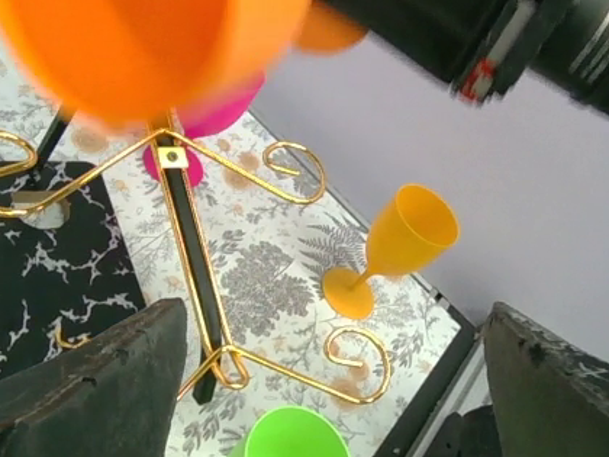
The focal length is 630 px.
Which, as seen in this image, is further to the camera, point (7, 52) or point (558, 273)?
point (558, 273)

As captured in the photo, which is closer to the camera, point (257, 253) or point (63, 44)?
point (63, 44)

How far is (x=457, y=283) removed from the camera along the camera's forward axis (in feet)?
3.018

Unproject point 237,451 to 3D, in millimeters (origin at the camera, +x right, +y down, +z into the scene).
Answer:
(-45, 152, 426)

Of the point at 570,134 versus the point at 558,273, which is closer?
the point at 570,134

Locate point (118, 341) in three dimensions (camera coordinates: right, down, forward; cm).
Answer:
(-3.3, 2.0, 11.4)

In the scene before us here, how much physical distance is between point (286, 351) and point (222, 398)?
9.8 cm

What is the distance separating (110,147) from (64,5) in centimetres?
59.3

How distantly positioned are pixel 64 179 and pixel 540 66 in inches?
20.28

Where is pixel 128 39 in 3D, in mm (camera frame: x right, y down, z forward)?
(-47, -51, 171)

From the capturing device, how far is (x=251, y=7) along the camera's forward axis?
0.537 ft

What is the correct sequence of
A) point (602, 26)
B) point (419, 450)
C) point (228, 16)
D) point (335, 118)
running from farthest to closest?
point (335, 118)
point (419, 450)
point (602, 26)
point (228, 16)

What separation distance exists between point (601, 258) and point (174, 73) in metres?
0.755

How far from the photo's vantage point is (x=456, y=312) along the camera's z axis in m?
0.878

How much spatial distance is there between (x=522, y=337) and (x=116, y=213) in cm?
61.6

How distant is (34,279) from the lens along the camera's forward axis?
571 millimetres

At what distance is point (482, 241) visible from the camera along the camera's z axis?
0.872m

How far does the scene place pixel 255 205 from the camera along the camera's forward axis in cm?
79.4

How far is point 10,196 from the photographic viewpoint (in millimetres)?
610

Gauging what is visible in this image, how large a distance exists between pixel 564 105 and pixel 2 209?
62.6cm

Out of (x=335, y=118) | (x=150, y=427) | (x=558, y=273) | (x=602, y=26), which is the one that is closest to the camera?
(x=150, y=427)

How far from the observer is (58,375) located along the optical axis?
0.321 ft

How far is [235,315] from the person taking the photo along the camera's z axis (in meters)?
0.678
